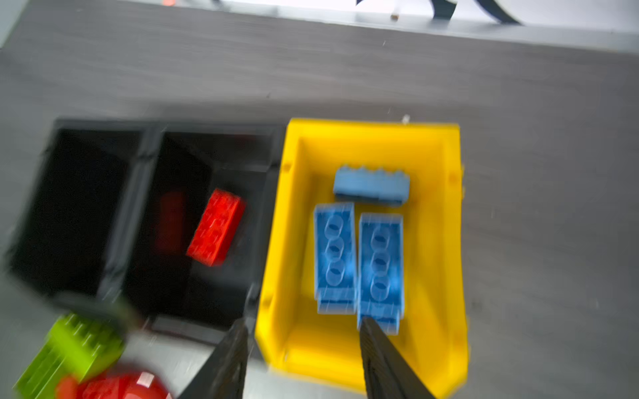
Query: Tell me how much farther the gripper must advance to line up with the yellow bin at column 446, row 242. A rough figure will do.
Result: About 5 cm
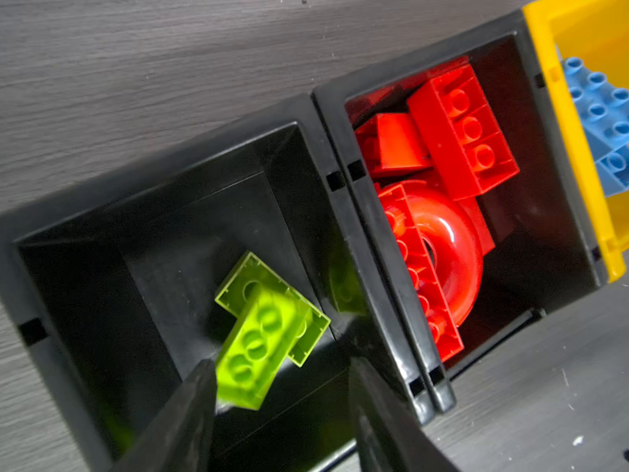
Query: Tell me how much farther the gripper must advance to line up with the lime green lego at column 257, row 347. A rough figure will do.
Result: About 3 cm
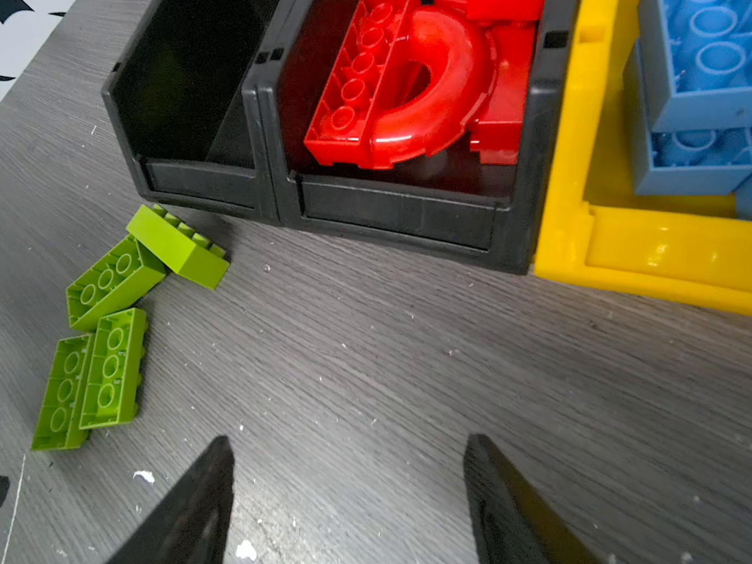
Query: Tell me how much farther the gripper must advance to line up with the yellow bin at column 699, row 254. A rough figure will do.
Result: About 4 cm
